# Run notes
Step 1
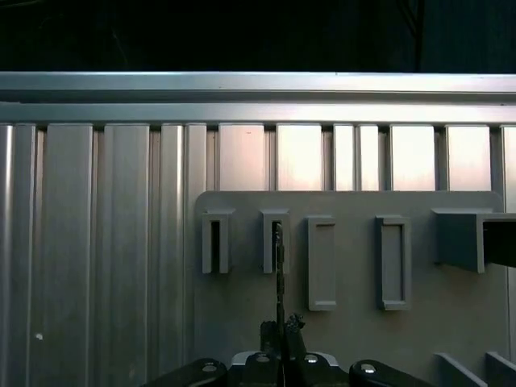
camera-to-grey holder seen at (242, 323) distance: 20.8 cm
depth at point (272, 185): 21.9 cm
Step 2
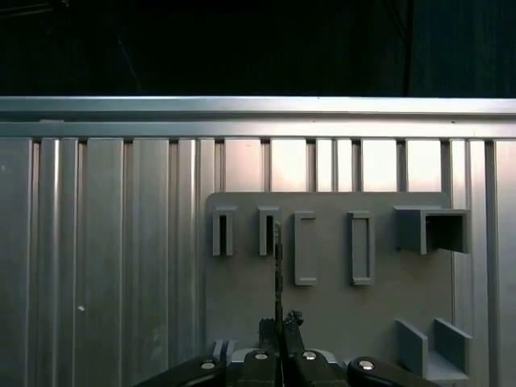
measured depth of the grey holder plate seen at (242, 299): 26.5 cm
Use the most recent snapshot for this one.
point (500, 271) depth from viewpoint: 27.5 cm
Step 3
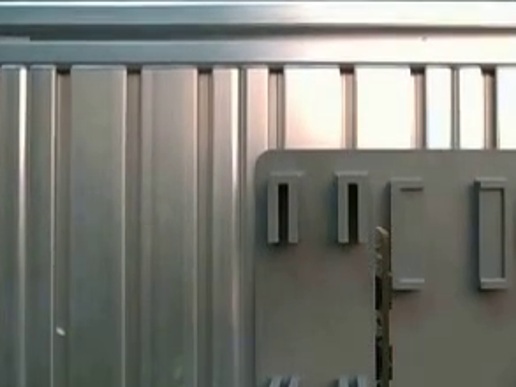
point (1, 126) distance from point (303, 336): 20.4 cm
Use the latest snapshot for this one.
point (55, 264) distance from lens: 39.9 cm
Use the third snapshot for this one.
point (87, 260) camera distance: 39.8 cm
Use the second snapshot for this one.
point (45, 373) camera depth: 26.7 cm
